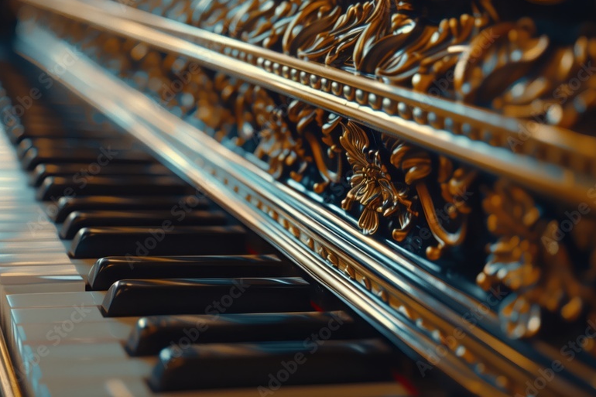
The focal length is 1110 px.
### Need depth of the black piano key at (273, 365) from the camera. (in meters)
0.403 m

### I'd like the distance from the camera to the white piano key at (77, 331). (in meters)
0.429 m

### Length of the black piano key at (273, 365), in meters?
0.088 m

